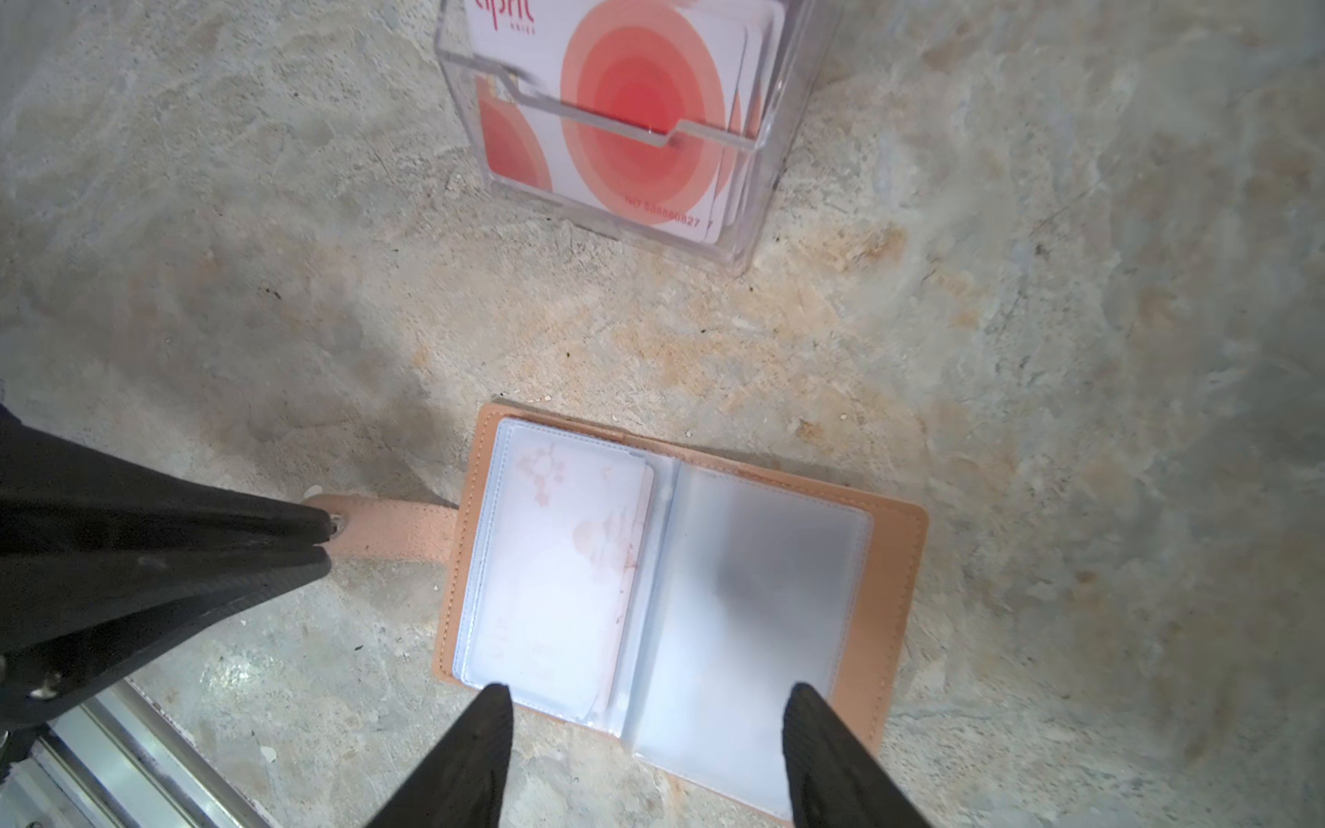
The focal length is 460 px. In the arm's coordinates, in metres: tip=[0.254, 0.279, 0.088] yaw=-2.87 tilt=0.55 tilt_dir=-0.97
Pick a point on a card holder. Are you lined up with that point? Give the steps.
Card holder: at (669, 582)
Spot straight below the gripper: (684, 605)
Gap right in the image ~ -0.005 m
Gap up in the image ~ 0.008 m
Image right, in the arm's axes = (cos(yaw), sin(yaw)) = (cos(-2.87), sin(-2.87)) = (-0.963, -0.268)
Image up, in the arm's axes = (-sin(yaw), cos(yaw)) = (0.268, -0.963)
Move = gap right * image right + gap up * image up = -0.005 * (-0.963, -0.268) + 0.008 * (0.268, -0.963) = (0.007, -0.006) m
Target = tip + move = (0.254, 0.279) + (0.007, -0.006) = (0.261, 0.273) m
Length of the move = sqrt(0.007**2 + (-0.006)**2) = 0.009 m
Lined up (within 0.02 m)? 0.009 < 0.02, so yes
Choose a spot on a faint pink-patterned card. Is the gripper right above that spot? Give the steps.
Faint pink-patterned card: at (559, 553)
Spot straight below the gripper: (684, 605)
Gap right in the image ~ -0.047 m
Gap up in the image ~ 0.015 m
Image right, in the arm's axes = (cos(yaw), sin(yaw)) = (cos(-2.87), sin(-2.87)) = (-0.963, -0.268)
Image up, in the arm's axes = (-sin(yaw), cos(yaw)) = (0.268, -0.963)
Move = gap right * image right + gap up * image up = -0.047 * (-0.963, -0.268) + 0.015 * (0.268, -0.963) = (0.049, -0.002) m
Target = tip + move = (0.254, 0.279) + (0.049, -0.002) = (0.303, 0.277) m
Length of the move = sqrt(0.049**2 + (-0.002)**2) = 0.049 m
Lined up (within 0.02 m)? 0.049 >= 0.02, so no
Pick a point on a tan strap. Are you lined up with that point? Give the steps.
Tan strap: at (384, 530)
Spot straight below the gripper: (684, 605)
Gap right in the image ~ -0.125 m
Gap up in the image ~ 0.021 m
Image right, in the arm's axes = (cos(yaw), sin(yaw)) = (cos(-2.87), sin(-2.87)) = (-0.963, -0.268)
Image up, in the arm's axes = (-sin(yaw), cos(yaw)) = (0.268, -0.963)
Move = gap right * image right + gap up * image up = -0.125 * (-0.963, -0.268) + 0.021 * (0.268, -0.963) = (0.126, 0.013) m
Target = tip + move = (0.254, 0.279) + (0.126, 0.013) = (0.380, 0.292) m
Length of the move = sqrt(0.126**2 + 0.013**2) = 0.127 m
Lined up (within 0.02 m)? 0.127 >= 0.02, so no
